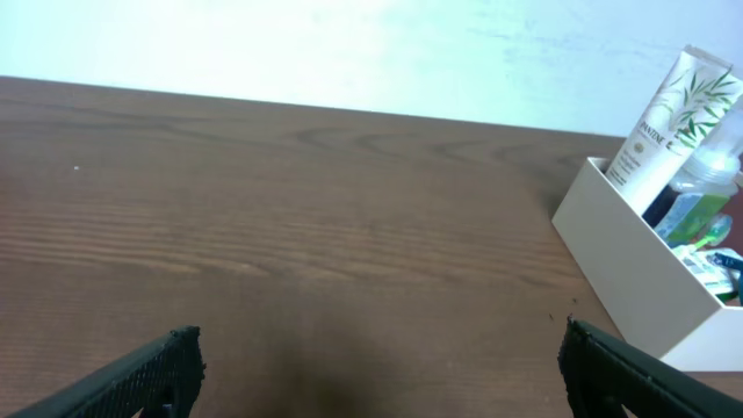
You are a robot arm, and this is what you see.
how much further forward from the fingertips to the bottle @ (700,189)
261 millimeters
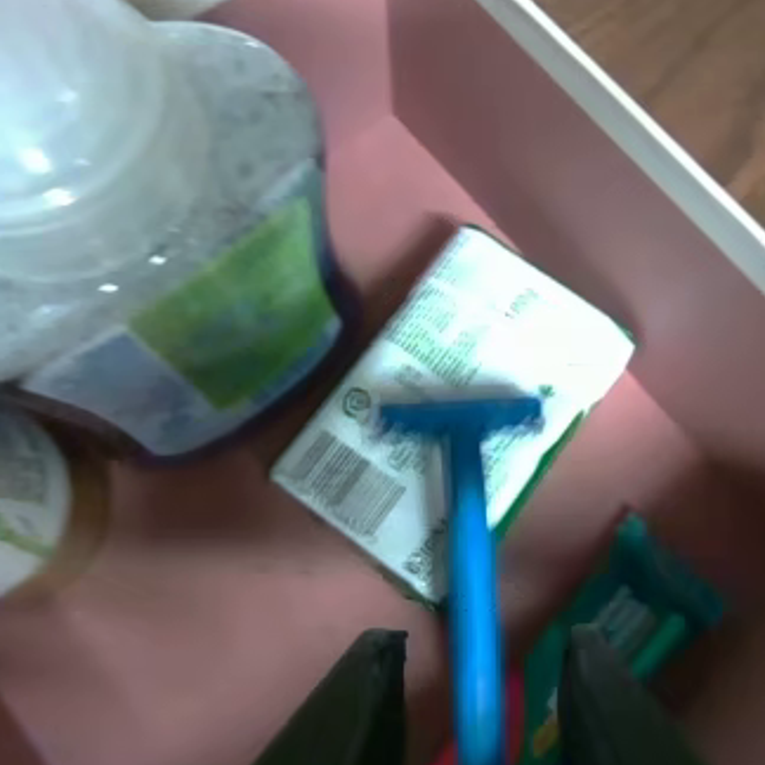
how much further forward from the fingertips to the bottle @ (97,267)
43 millimeters
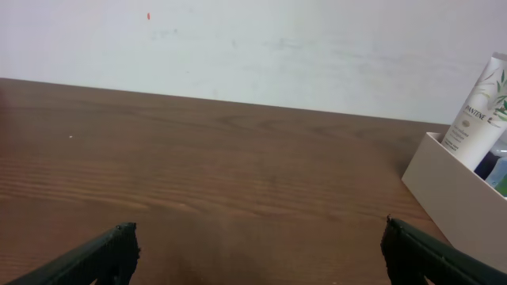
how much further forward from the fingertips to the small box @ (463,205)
170 millimeters
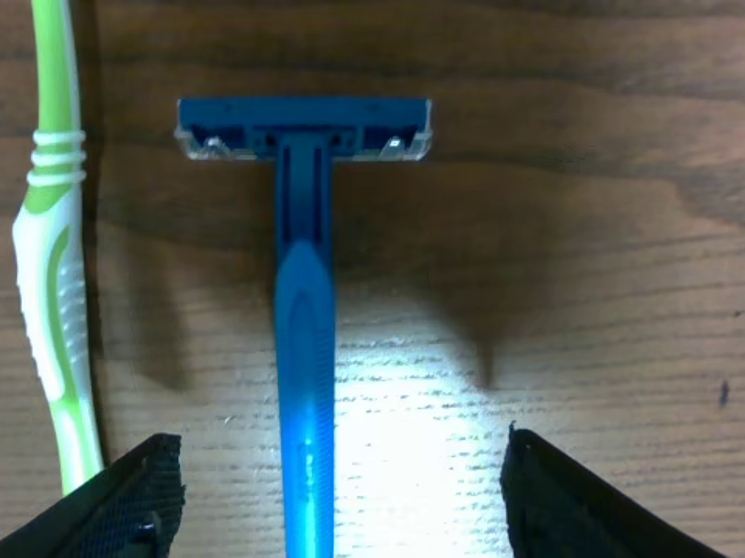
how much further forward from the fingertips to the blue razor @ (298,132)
13 millimeters
